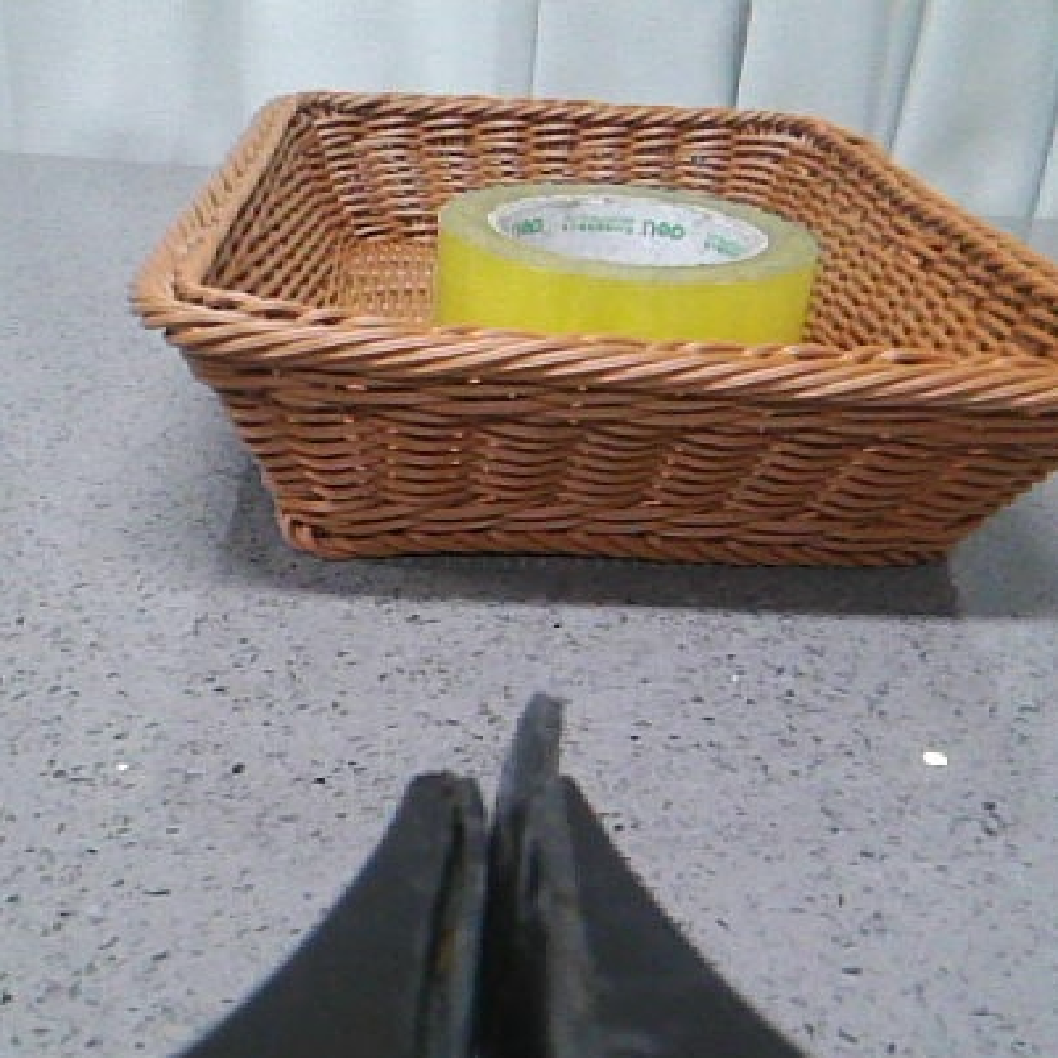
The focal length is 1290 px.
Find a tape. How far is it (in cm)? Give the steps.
Pixel: (637, 275)
Endpoints: (440, 251), (814, 272)
Size in the image = sqrt((814 - 440)**2 + (272 - 251)**2) = 375 px
Physical size ~ 10.3 cm
Depth = focal length * physical size / size in the image = 1290 * 10.3 / 375 = 35.4 cm
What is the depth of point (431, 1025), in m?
0.08
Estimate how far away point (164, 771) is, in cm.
24.0
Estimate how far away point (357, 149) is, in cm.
55.2
